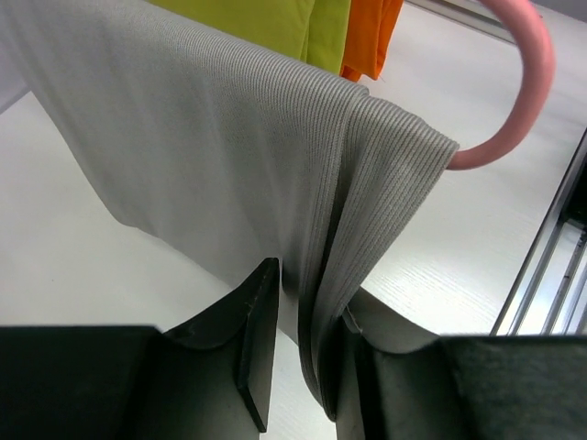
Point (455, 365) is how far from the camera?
approx. 0.032 meters
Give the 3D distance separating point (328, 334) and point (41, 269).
approx. 0.447 meters
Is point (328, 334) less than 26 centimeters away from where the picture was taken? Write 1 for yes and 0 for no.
1
